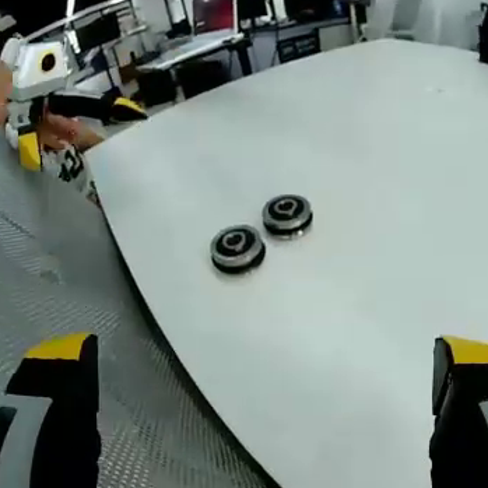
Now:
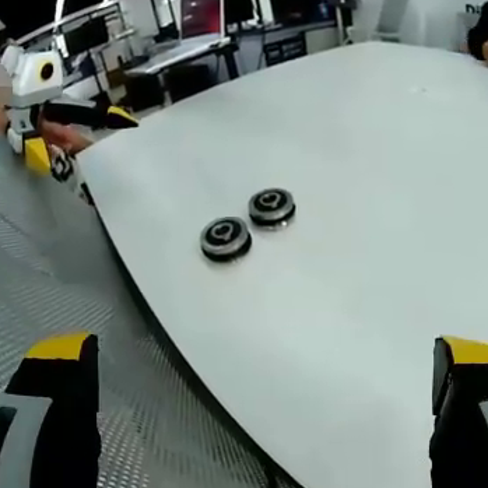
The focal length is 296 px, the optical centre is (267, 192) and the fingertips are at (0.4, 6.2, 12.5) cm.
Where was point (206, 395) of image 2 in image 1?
[207, 408]
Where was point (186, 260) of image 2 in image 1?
[195, 269]
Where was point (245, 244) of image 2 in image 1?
[258, 255]
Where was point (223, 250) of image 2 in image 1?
[234, 262]
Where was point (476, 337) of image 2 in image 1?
[477, 338]
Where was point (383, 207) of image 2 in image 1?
[399, 214]
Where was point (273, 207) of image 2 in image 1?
[289, 215]
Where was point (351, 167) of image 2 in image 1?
[367, 170]
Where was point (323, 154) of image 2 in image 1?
[339, 156]
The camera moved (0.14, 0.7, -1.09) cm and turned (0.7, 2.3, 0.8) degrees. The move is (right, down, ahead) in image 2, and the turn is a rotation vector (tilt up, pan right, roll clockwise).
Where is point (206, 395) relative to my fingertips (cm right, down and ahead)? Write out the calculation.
Same point in image 1: (207, 408)
Lens distortion: too large to triangulate
Depth ≈ 15.5 cm
Right of the camera ≈ -4.0 cm
Down from the camera ≈ 13.0 cm
Offset = (right, down, depth) − fingertips = (-4.0, 13.0, 15.5) − (0.4, 6.2, 12.5) = (-4.4, 6.8, 3.0) cm
Between the fingers? no
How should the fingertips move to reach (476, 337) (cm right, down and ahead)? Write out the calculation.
Same point in image 1: (477, 338)
Lens distortion: too large to triangulate
Depth ≈ 13.7 cm
Right of the camera ≈ 13.2 cm
Down from the camera ≈ 9.3 cm
Offset = (right, down, depth) − fingertips = (13.2, 9.3, 13.7) − (0.4, 6.2, 12.5) = (12.8, 3.1, 1.2) cm
Between the fingers? no
